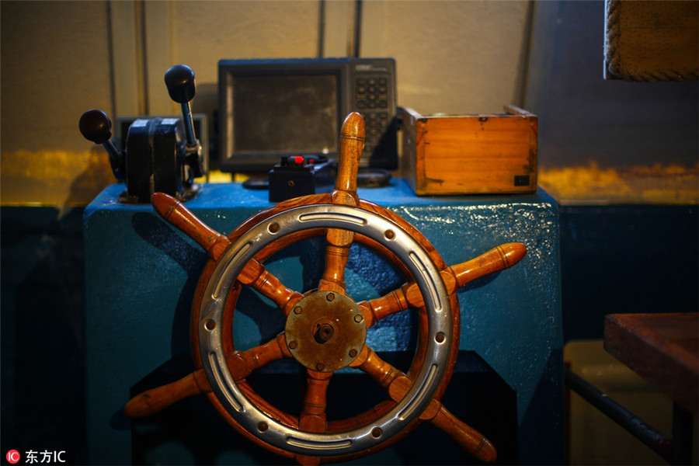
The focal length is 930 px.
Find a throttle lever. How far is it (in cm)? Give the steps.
Position in the image: (183, 98)
Endpoints: (177, 64), (197, 177)
Apparent size = √((197 - 177)² + (177 - 64)²) = 115 px
Real size ≈ 20.6 cm
Depth = focal length · real size / apparent size = 930 · 20.6 / 115 = 166.6 cm
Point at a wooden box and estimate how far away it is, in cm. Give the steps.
Position in the image: (470, 152)
Endpoints: (403, 151), (535, 152)
Apparent size = √((535 - 403)² + (152 - 151)²) = 132 px
Real size ≈ 24.6 cm
Depth = focal length · real size / apparent size = 930 · 24.6 / 132 = 173.3 cm
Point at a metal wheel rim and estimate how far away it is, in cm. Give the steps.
Position in the image: (381, 237)
Endpoints: (206, 377), (442, 283)
Apparent size = √((442 - 206)² + (377 - 283)²) = 254 px
Real size ≈ 40.6 cm
Depth = focal length · real size / apparent size = 930 · 40.6 / 254 = 148.7 cm
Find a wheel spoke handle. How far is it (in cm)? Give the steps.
Position in the image: (343, 198)
Endpoints: (331, 290), (356, 113)
Apparent size = √((356 - 331)² + (290 - 113)²) = 179 px
Real size ≈ 29.2 cm
Depth = focal length · real size / apparent size = 930 · 29.2 / 179 = 151.7 cm
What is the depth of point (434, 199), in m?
1.735
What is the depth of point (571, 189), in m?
2.230
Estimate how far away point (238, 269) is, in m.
1.490
